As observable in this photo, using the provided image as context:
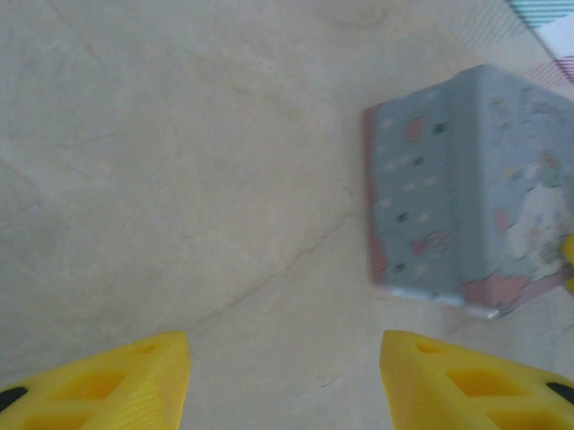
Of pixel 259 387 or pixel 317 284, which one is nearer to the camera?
pixel 259 387

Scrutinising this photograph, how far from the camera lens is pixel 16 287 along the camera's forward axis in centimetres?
11.9

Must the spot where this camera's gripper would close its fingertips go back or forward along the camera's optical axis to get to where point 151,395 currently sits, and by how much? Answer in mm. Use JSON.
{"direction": "back", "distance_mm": 23}

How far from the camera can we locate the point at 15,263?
0.119 meters

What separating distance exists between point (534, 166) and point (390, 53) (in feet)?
0.395

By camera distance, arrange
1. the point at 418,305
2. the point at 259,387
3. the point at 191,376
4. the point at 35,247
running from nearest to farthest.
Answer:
the point at 35,247
the point at 191,376
the point at 259,387
the point at 418,305

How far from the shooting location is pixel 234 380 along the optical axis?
16.8 cm

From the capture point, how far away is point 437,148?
19.5cm

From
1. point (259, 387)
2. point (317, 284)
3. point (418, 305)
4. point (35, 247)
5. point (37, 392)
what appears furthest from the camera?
point (418, 305)

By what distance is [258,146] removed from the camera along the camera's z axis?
180 mm

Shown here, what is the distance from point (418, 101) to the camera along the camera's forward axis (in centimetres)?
20.4

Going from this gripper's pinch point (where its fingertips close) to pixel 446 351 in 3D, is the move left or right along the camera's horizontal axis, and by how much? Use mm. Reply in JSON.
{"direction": "right", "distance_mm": 35}

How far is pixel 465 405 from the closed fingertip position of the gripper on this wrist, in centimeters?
4.6

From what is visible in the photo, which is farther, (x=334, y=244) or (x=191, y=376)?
(x=334, y=244)

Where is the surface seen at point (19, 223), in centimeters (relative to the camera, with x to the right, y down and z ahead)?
(-9.1, 0.3, 12.0)

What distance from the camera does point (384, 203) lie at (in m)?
0.224

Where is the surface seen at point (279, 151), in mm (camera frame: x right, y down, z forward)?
(-1, -34, 188)

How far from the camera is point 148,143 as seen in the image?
0.147m

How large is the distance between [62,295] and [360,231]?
0.536ft

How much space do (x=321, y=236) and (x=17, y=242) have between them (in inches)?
5.58

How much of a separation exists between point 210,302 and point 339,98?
14.2 cm

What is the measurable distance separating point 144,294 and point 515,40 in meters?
0.460

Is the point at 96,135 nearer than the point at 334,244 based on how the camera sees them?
Yes

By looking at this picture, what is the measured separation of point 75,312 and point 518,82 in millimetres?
248

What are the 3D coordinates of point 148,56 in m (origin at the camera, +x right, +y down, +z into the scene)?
(-0.056, -0.067, 0.148)

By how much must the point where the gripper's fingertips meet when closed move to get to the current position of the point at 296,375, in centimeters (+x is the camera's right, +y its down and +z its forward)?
(0.7, 5.2, 9.7)

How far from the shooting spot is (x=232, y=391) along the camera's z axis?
0.549 feet
